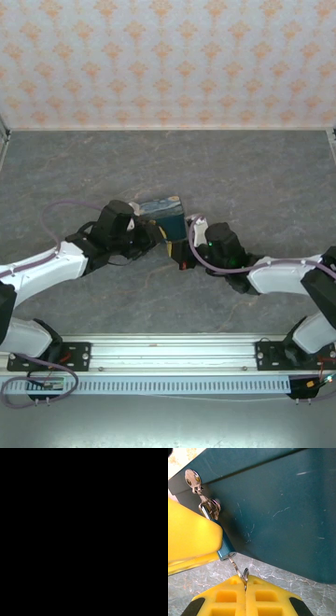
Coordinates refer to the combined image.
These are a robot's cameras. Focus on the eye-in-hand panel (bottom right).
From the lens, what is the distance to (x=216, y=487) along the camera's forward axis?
0.08 metres

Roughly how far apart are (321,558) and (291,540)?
1.5 cm

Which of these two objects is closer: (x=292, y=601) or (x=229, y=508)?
(x=292, y=601)

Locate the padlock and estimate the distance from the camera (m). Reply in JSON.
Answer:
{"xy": [224, 548], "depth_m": 0.081}

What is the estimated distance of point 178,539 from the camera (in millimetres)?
64

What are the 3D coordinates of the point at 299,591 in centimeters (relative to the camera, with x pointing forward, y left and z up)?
(14.7, -5.0, -6.3)

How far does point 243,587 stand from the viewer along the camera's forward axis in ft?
0.24

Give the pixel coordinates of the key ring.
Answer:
(245, 574)

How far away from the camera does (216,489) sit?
0.278ft

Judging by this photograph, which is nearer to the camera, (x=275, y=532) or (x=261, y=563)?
(x=275, y=532)

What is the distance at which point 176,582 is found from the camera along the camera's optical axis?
1.005 ft

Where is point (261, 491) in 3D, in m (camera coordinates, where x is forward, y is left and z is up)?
(0.061, -0.004, 0.018)

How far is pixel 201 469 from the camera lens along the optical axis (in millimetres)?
82

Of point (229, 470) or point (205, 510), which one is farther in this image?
point (205, 510)

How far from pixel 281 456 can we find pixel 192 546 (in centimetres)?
5.6

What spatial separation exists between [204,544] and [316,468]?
0.199ft

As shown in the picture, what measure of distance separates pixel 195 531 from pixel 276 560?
0.05 m

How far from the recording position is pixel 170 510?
0.208ft

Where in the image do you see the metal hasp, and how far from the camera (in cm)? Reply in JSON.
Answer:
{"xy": [192, 479], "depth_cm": 9.1}

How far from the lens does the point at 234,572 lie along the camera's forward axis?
0.21m
